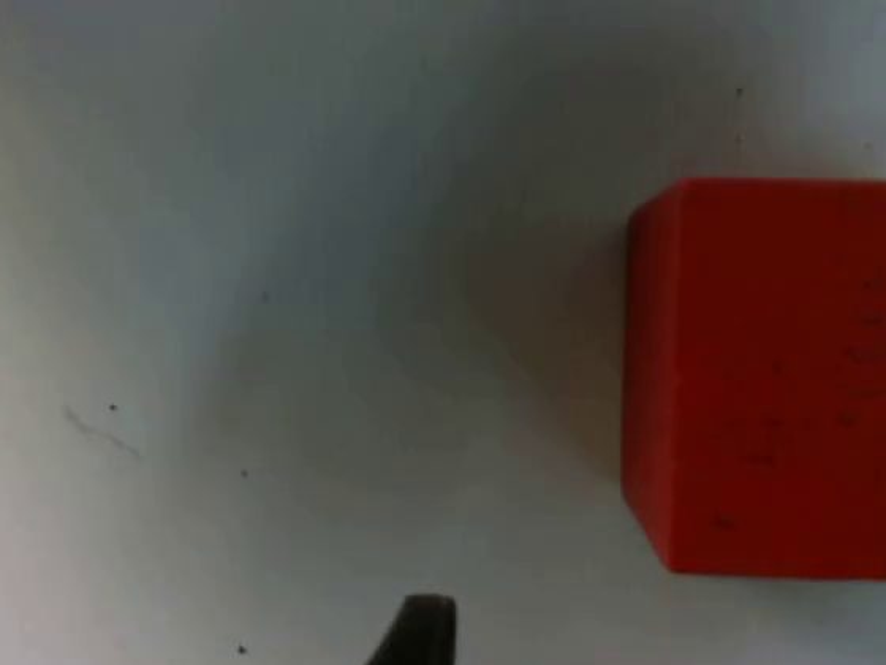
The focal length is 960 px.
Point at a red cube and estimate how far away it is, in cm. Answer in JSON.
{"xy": [818, 371], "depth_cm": 11.5}
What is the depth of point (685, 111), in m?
0.161
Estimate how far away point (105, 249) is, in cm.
16.4
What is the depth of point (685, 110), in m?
0.161
